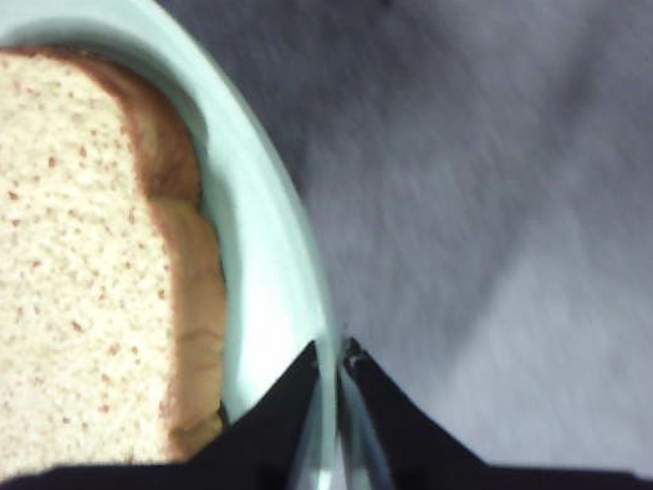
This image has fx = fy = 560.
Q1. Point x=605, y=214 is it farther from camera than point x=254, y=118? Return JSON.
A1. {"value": true}

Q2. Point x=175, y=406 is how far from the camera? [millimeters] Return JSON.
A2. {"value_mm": 154}

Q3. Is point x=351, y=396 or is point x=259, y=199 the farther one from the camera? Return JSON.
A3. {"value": "point x=259, y=199"}

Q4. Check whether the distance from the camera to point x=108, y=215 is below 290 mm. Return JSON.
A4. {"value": true}

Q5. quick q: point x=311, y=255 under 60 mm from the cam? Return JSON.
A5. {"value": false}

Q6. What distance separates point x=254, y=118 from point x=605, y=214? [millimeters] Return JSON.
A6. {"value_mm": 102}

